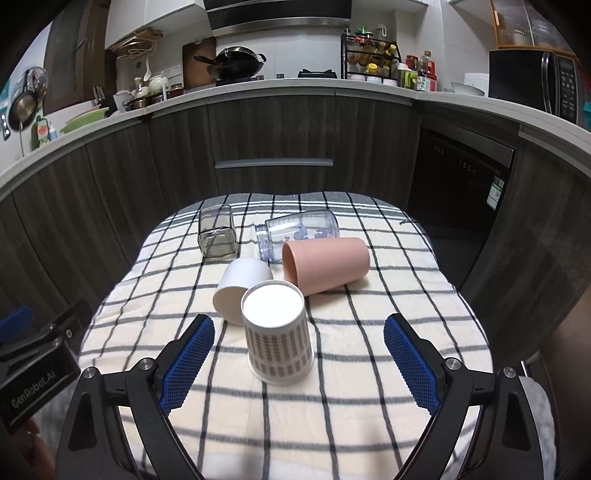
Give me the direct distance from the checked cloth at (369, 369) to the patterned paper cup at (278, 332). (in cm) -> 12.4 centimetres.
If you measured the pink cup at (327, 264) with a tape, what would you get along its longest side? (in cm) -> 11.9 centimetres.
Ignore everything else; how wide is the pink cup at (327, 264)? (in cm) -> 6.5 centimetres.
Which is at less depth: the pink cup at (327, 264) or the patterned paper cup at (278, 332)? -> The patterned paper cup.
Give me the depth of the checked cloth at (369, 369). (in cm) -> 21.4 centimetres.
